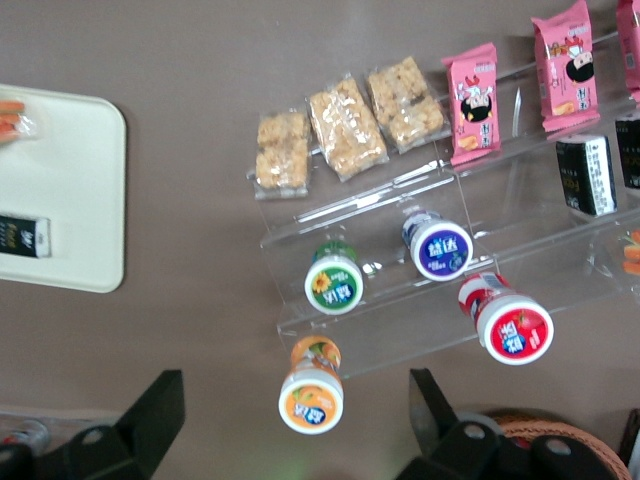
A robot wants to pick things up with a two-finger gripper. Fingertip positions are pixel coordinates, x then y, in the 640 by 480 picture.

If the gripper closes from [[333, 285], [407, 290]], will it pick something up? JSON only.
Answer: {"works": false, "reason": "finger_hits_object"}

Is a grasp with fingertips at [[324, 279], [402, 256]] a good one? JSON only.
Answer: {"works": false, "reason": "finger_hits_object"}

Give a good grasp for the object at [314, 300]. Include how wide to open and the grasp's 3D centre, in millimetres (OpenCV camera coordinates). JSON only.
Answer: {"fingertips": [[297, 275], [371, 279]], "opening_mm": 76, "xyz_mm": [11, 38, 394]}

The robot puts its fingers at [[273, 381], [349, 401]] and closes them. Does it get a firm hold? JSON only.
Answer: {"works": true}

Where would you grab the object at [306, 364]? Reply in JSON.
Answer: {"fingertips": [[272, 382], [353, 392]]}

